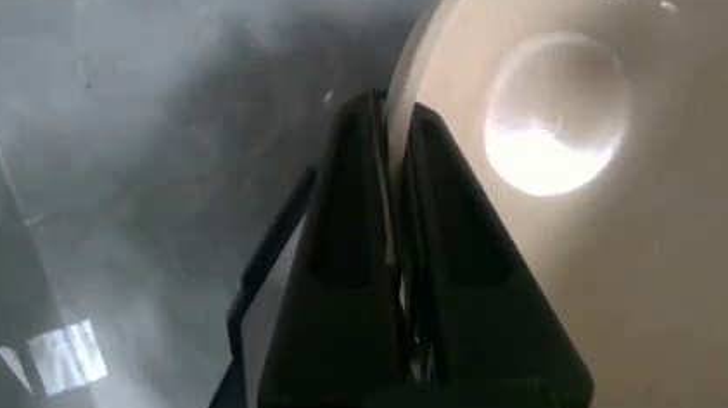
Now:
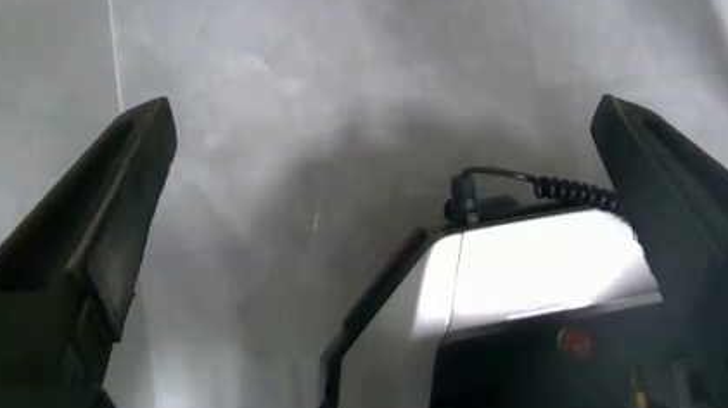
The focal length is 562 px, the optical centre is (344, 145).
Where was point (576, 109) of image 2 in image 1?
hidden
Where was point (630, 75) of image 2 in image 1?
hidden
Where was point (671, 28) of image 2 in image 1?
out of view
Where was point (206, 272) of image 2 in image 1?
[149, 339]
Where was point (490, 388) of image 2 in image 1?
out of view
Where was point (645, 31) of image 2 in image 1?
hidden
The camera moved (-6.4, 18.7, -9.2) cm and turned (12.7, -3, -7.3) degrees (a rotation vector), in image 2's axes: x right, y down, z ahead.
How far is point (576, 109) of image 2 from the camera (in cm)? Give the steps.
In image 1: hidden, so can't triangulate
Estimated depth ≈ 76.8 cm
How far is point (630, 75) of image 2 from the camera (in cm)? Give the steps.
In image 1: hidden, so can't triangulate
Estimated depth ≈ 77.6 cm
